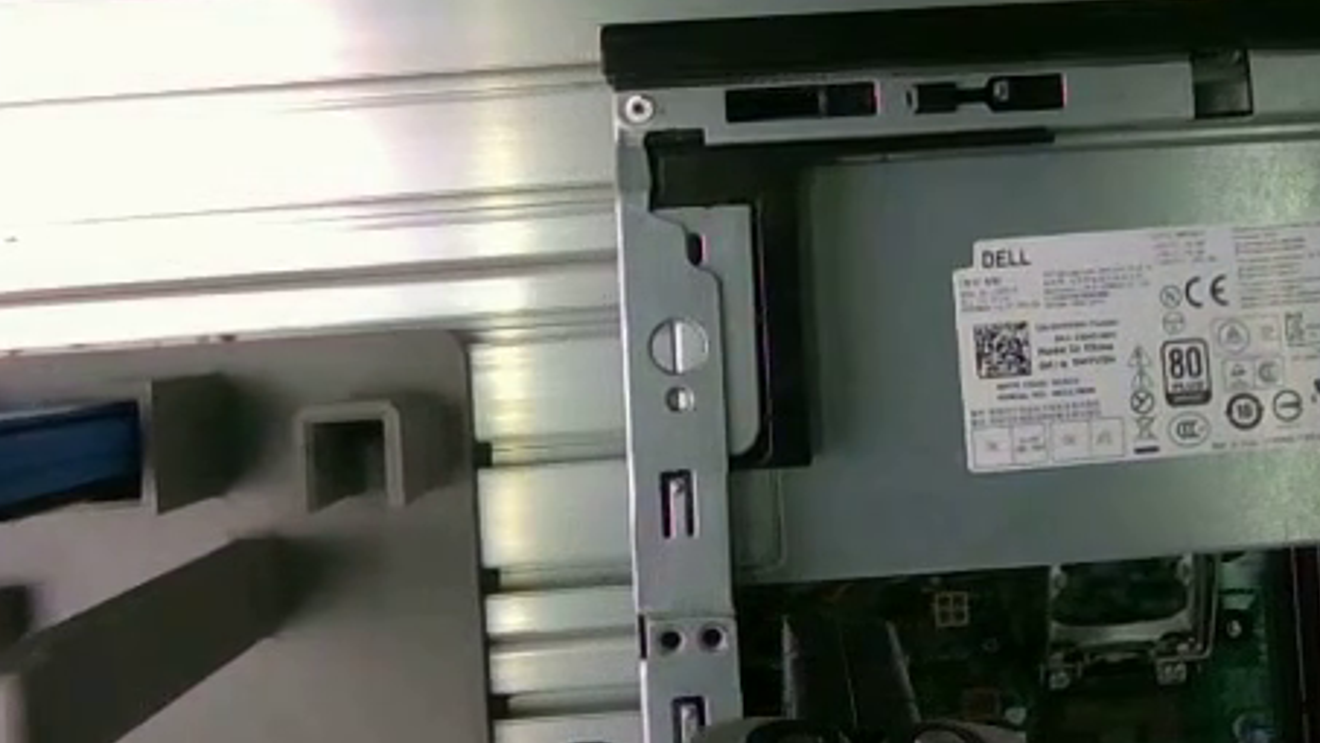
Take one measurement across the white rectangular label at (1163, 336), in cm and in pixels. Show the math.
Actual size ≈ 4.2 cm
Opposite edges: (1155, 230), (1173, 456)
Size in pixels = √((1173 - 1155)² + (456 - 230)²) = 227 px
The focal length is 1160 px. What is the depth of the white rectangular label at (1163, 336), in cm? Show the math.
Distance from the camera = focal length · actual size / size in pixels = 1160 · 4.2 / 227 = 21.5 cm
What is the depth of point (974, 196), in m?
0.214
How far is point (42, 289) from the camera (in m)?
0.368
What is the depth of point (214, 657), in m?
0.315
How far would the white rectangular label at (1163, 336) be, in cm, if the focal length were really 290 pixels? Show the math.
Distance from the camera = focal length · actual size / size in pixels = 290 · 4.2 / 227 = 5.4 cm
